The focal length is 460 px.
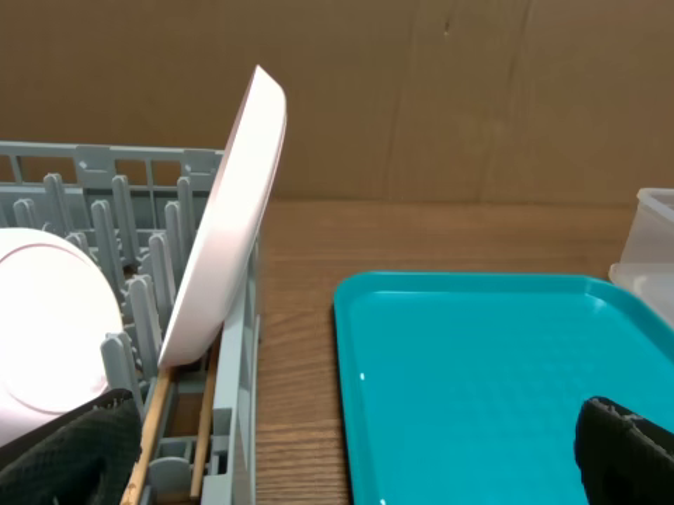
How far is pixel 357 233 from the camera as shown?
0.550 metres

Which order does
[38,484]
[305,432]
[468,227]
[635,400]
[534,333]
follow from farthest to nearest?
[468,227], [534,333], [635,400], [305,432], [38,484]

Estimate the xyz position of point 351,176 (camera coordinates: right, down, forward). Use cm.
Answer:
(2.1, -10.3, 61.6)

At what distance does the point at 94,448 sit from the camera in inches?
3.22

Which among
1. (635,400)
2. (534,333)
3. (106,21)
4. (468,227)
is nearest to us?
(635,400)

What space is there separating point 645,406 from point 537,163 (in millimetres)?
399

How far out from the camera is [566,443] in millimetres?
296

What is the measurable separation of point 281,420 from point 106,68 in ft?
1.452

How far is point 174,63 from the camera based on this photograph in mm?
524

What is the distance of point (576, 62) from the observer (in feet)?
1.872

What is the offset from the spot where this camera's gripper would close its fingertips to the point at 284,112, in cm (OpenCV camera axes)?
(-3.0, -10.4, 13.6)

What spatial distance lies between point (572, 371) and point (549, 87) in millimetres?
397

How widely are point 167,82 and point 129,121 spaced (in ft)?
0.221

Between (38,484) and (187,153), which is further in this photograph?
(187,153)

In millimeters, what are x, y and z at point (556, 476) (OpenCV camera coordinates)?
(137, 140, 275)

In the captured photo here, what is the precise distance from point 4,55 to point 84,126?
98 millimetres

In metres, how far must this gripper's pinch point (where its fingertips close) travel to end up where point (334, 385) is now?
0.247

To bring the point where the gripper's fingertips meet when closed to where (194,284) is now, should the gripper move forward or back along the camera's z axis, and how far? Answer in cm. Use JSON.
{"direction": "forward", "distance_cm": 11.9}

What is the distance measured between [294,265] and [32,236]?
274 millimetres

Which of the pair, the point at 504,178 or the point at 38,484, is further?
the point at 504,178

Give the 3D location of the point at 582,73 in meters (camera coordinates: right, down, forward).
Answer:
(0.322, -0.235, 0.579)

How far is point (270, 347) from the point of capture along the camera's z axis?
365 mm

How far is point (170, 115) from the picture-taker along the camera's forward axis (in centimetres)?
55.2

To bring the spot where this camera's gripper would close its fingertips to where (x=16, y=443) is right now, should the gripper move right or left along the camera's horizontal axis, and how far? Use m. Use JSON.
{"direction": "left", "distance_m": 0.052}

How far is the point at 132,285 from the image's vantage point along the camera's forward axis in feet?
0.860

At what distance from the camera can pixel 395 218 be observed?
59.4 centimetres
